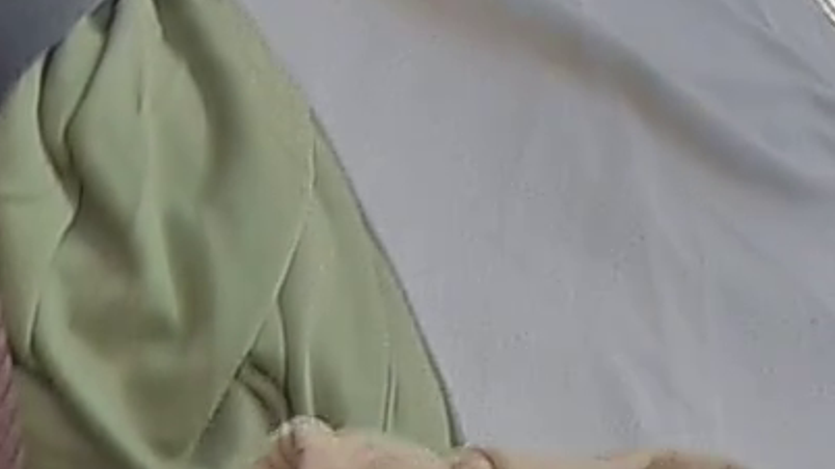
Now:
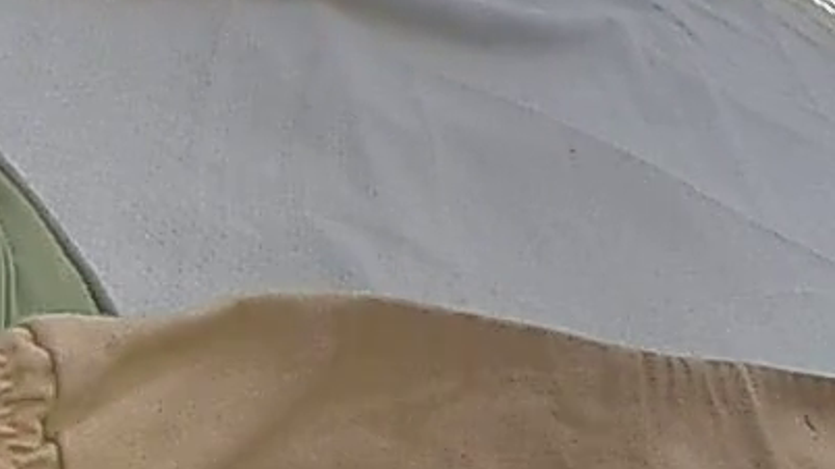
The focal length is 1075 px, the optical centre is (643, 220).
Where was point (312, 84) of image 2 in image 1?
[607, 192]
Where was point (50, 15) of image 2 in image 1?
[390, 44]
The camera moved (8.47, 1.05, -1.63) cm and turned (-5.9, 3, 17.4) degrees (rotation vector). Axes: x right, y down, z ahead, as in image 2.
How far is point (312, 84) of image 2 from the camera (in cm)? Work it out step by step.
Same point in image 1: (607, 192)
Lens distortion: too large to triangulate
Estimated depth ≈ 39.8 cm
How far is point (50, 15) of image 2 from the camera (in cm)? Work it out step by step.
Same point in image 1: (390, 44)
Lens distortion: too large to triangulate
Estimated depth ≈ 32.3 cm
